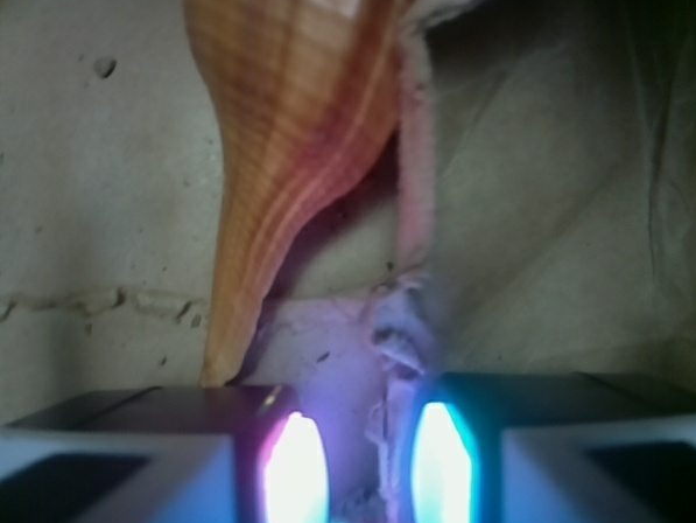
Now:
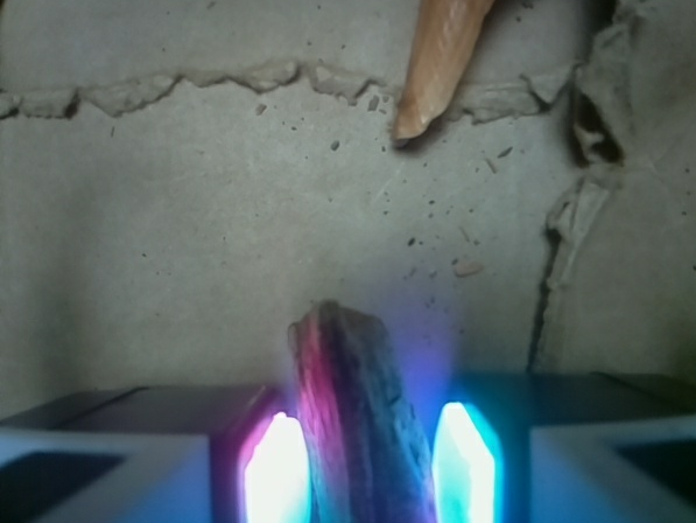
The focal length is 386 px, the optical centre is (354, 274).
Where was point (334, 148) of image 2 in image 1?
[162, 363]
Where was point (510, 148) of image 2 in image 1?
[327, 353]
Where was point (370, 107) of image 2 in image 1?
[193, 324]
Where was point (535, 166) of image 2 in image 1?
[350, 369]
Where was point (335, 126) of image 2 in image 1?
[162, 342]
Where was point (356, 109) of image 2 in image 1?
[180, 326]
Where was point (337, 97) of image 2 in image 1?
[161, 318]
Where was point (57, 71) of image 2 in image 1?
out of view
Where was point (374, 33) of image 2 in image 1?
[194, 254]
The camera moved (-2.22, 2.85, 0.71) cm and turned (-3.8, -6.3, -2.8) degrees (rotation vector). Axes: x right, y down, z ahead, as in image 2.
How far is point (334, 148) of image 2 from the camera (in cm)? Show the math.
In image 1: (162, 363)
Lens distortion: small
With the camera's turn undone = (162, 363) rotated by (3.8, 6.3, 2.8) degrees = (211, 325)
Shift in y = 325 − 148 = 177 px
Pixels from centre = 325 − 274 = 51 px
Depth = (focal length × move down − pixels from centre × move ahead) / shift = (386 × 2.85 − 51 × 0.71) / 177 = (1100.1 − 36.21) / 177 = 1063.89 / 177 = 6.0 cm
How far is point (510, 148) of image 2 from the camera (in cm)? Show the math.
In image 1: (327, 353)
Lens distortion: small
With the camera's turn undone = (327, 353) rotated by (3.8, 6.3, 2.8) degrees = (366, 326)
Shift in y = 326 − 148 = 178 px
Pixels from centre = 326 − 274 = 52 px
Depth = (focal length × move down − pixels from centre × move ahead) / shift = (386 × 2.85 − 52 × 0.71) / 178 = (1100.1 − 36.92) / 178 = 1063.18 / 178 = 6.0 cm
